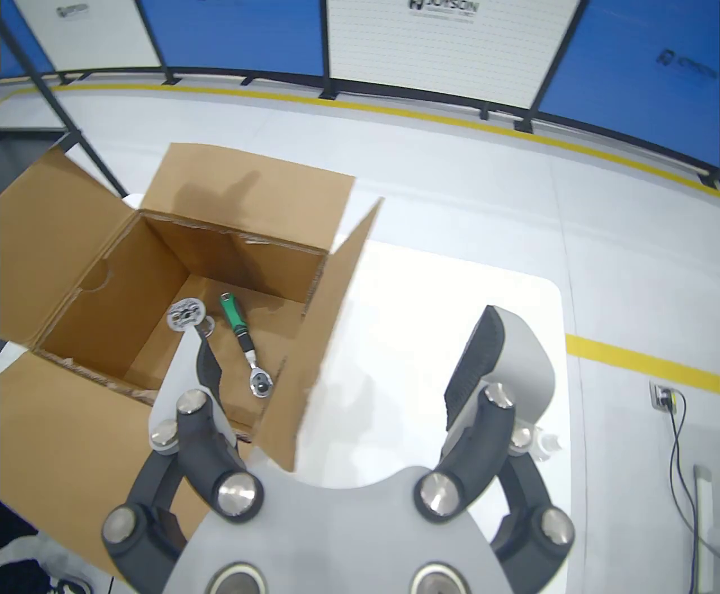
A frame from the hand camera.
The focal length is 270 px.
Check the photo: how much farther is the point at column 577, row 404 than the point at column 165, row 172? Roughly is fine. Answer: 23 inches more distance.
Check the photo: how much farther is the point at column 192, row 87 than the point at column 180, row 318? Roughly is fine. Answer: 70 inches more distance.
Check the photo: how much farther is the point at column 399, row 400 than the point at column 145, row 394? Roughly is fine. Answer: 5 inches more distance.
